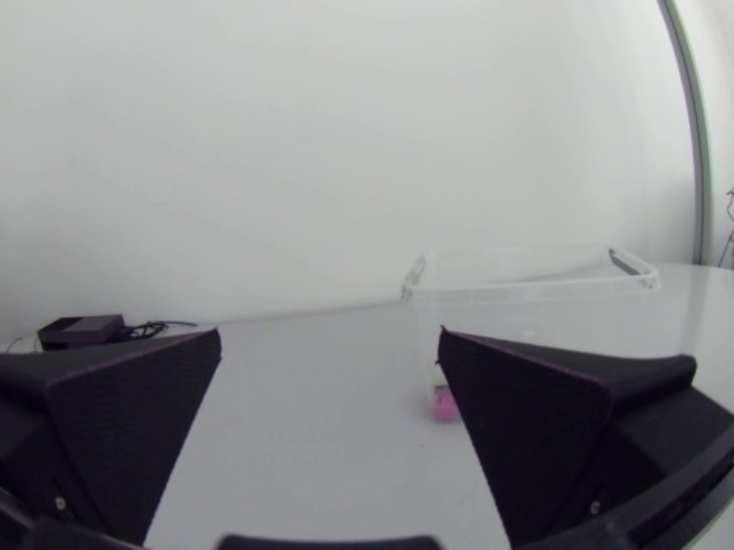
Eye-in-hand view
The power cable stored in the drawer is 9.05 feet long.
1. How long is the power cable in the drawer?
9.05 feet
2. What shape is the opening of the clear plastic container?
The opening of the container is rectangular.
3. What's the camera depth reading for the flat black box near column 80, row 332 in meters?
0.587 metres
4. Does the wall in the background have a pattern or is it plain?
It's plain
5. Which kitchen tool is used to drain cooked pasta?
A colander
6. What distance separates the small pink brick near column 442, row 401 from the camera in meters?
0.383 metres
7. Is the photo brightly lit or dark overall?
Brightly lit
